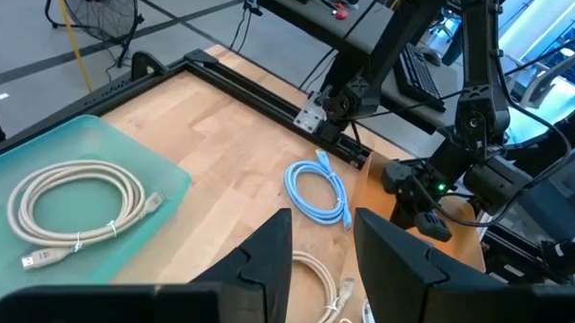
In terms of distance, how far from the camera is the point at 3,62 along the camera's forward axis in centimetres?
166.4

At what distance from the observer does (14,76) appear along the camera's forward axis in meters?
1.626

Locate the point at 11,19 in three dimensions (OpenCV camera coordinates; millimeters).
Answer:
(-1690, -871, 1914)

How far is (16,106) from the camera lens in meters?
1.505

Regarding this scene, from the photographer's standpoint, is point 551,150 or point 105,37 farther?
point 105,37

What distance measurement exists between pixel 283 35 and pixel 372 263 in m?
3.366

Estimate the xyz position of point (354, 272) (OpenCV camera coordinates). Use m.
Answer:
(0.111, 0.185, 0.508)

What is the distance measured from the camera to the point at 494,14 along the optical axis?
1.394 feet

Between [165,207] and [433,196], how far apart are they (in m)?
0.424

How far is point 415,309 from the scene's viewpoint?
63mm

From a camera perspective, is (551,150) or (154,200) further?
(551,150)

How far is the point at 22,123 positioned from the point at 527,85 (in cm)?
437.9

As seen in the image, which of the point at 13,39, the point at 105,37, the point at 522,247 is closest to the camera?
the point at 522,247

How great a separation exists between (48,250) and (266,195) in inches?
12.31

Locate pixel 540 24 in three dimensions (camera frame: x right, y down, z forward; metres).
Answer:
(3.012, -1.638, 3.591)

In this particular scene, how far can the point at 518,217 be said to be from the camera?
1.976 m

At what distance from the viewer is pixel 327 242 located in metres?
0.529

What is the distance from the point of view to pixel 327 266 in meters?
0.496

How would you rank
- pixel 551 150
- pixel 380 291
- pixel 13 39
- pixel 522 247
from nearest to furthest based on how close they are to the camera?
1. pixel 380 291
2. pixel 551 150
3. pixel 522 247
4. pixel 13 39

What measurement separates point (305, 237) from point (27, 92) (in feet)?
5.893

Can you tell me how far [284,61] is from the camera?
2.782 metres

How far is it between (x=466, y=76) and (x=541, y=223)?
2016mm

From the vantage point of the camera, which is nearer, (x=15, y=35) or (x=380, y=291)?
(x=380, y=291)
